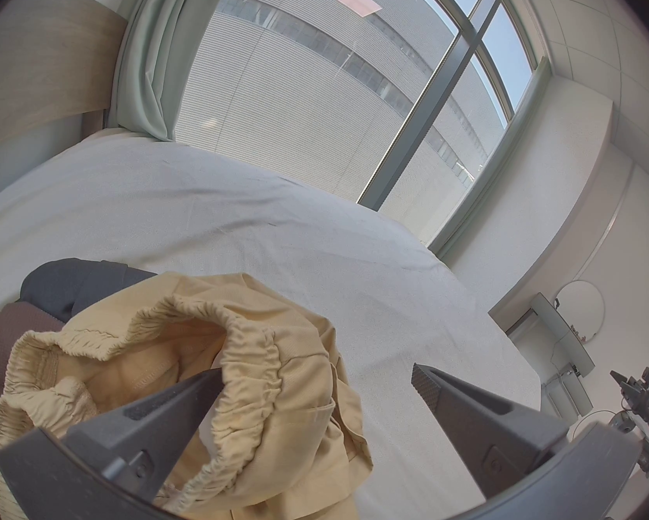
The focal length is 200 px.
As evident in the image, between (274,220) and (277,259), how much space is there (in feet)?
0.55

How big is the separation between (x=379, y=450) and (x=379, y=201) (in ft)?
4.69

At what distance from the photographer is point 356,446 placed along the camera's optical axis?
0.14m

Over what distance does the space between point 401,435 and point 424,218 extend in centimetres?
191.1

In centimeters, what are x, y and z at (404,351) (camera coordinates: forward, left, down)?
(34.2, -15.0, 16.8)

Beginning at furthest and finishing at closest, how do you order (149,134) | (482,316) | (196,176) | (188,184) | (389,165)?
(389,165) > (482,316) > (149,134) > (196,176) > (188,184)

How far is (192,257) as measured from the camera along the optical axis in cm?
26.6

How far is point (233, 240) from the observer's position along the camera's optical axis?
34.9 cm

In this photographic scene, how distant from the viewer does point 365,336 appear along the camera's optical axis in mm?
327

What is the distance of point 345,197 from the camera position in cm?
143.0

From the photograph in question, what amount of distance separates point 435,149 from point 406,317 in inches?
58.78

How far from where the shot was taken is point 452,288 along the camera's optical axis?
896mm

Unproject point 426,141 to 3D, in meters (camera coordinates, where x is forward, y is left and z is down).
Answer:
(1.270, -0.746, -0.864)

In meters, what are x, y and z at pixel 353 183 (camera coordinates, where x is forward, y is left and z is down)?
(1.381, -0.208, -0.544)

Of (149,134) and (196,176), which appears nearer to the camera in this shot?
(196,176)

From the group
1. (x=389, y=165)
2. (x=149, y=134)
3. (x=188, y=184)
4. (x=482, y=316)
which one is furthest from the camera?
(x=389, y=165)

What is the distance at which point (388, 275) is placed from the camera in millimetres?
589

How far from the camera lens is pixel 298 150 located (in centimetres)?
108.5

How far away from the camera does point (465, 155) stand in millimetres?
1485

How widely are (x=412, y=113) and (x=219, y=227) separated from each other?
1.49m

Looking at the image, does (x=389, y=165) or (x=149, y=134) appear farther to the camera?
(x=389, y=165)

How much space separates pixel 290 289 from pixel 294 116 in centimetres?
103.4

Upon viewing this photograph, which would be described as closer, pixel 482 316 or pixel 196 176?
pixel 196 176
